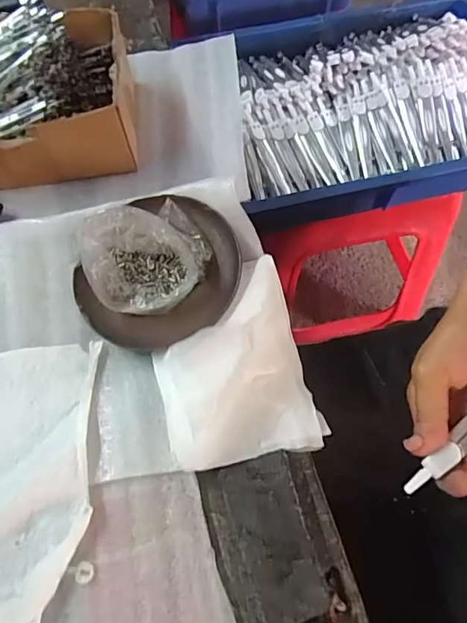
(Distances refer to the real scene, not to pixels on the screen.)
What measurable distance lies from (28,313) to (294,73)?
449mm

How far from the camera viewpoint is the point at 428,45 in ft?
1.768

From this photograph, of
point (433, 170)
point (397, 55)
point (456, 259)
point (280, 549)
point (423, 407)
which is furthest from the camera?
point (456, 259)

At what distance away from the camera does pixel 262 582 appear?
0.259 metres

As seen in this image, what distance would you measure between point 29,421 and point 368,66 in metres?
0.520

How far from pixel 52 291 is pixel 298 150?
332 millimetres

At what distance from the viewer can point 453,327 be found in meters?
0.311

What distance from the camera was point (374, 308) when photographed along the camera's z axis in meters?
0.990

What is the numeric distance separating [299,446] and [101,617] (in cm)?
14.0

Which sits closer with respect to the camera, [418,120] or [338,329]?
[418,120]

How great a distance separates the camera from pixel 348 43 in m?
0.603

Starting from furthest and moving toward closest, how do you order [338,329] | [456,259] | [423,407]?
[456,259]
[338,329]
[423,407]

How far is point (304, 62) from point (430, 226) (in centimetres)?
27.1

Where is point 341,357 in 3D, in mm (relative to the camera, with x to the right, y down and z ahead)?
(91, 36, 395)

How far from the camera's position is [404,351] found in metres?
0.383

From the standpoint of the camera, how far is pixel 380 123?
52.4 cm

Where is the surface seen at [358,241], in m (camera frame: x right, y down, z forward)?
(0.166, -0.095, 0.616)

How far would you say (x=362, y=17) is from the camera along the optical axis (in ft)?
1.959

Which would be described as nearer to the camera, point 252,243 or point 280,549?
point 280,549

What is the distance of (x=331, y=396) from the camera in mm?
383

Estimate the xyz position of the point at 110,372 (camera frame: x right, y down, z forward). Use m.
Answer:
(-0.082, 0.039, 0.322)

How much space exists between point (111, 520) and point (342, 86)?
51.5cm

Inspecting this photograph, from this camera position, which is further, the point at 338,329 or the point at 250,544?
the point at 338,329
